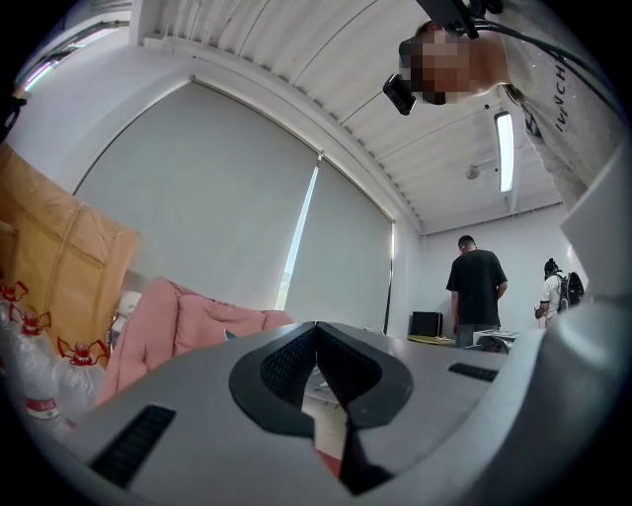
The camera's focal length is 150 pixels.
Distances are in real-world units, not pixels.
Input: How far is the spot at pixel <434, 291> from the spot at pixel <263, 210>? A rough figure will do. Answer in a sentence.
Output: The distance from the spot at pixel <434, 291> to the spot at pixel <263, 210> is 3.1 meters.
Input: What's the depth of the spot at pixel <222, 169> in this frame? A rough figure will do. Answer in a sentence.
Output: The depth of the spot at pixel <222, 169> is 0.9 meters.
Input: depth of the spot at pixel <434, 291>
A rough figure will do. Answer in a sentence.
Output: From the look of it, the spot at pixel <434, 291> is 2.3 meters from the camera.
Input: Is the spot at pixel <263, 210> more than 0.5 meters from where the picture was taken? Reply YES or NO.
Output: YES
